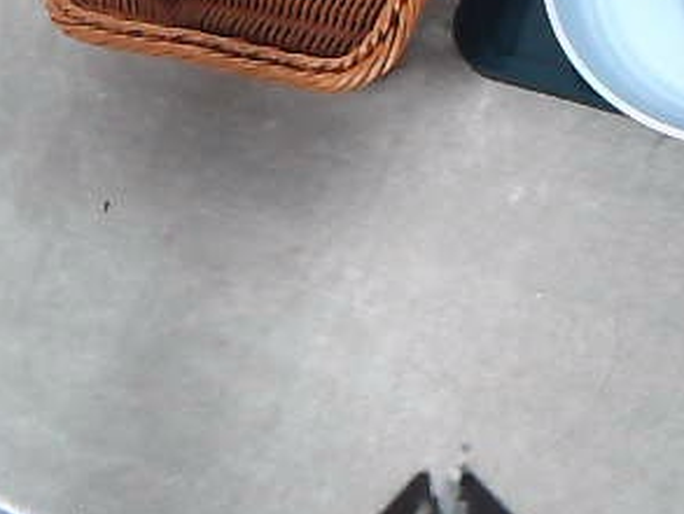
What's the depth of the tabletop at <145, 349> in this frame in cm? Number only. 51.6
how far between the point at <454, 283> and the tabletop at <145, 349>
Answer in cm. Number only. 15.7
Let me know the depth of the point at <271, 36>. Answer in cm. Number only. 52.5
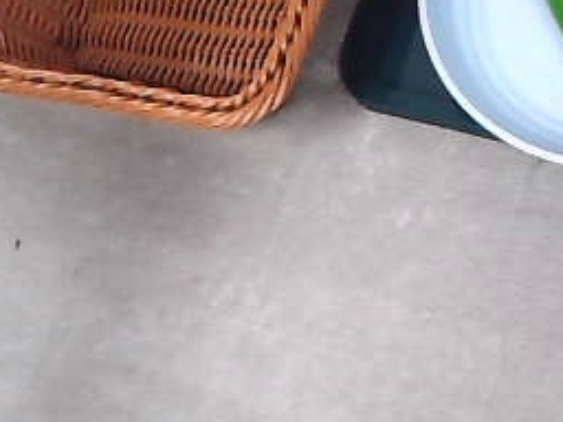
What's the depth of the point at <7, 370> in this frame in cm? Number only. 51.8
how far between the point at <163, 231> and the point at <473, 278>
Answer in cm. Number only. 16.4
Let me know the depth of the point at <473, 278>. Answer in cm. Number only. 43.7
